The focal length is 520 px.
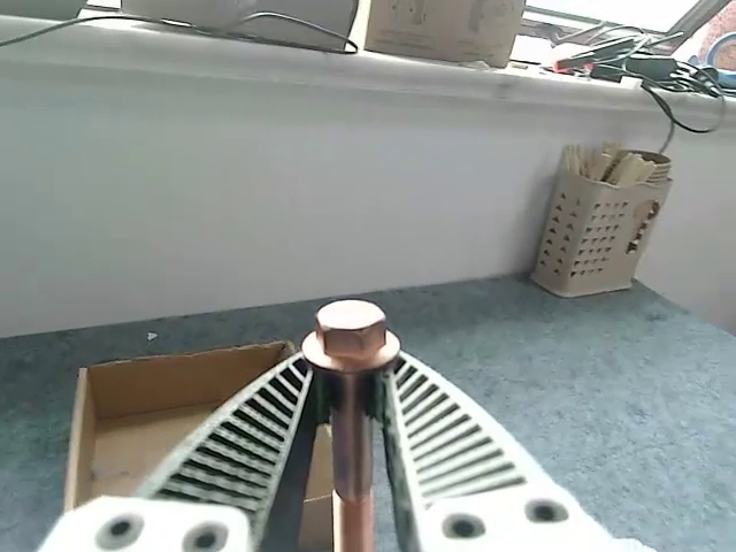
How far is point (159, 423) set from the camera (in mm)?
391

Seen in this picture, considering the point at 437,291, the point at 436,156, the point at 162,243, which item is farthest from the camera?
the point at 437,291

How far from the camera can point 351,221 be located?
0.57 m

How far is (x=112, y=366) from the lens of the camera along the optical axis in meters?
0.37

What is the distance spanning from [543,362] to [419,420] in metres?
0.47

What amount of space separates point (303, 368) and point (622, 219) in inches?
25.28

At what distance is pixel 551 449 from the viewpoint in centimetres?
42.3

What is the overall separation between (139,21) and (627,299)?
0.65m

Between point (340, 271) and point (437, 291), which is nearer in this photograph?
point (340, 271)

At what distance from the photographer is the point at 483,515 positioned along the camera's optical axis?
0.239 ft

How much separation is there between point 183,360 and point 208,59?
237 mm

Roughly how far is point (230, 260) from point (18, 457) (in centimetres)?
24.4

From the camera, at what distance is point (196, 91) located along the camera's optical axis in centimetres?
44.3

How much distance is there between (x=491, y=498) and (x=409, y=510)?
12 mm

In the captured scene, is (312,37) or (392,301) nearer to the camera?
(312,37)

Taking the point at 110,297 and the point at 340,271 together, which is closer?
the point at 110,297

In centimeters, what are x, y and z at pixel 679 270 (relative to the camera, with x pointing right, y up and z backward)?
(52.6, 1.0, -88.0)

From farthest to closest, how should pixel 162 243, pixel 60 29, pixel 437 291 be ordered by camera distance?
pixel 437 291, pixel 162 243, pixel 60 29

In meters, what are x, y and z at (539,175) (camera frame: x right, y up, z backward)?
(0.220, 0.129, -0.664)

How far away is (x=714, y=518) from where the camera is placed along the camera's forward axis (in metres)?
0.38

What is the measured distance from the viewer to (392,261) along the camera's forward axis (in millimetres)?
621

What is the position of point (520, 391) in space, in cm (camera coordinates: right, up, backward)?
(14.3, -10.8, -48.7)

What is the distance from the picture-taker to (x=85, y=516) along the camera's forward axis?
0.237ft
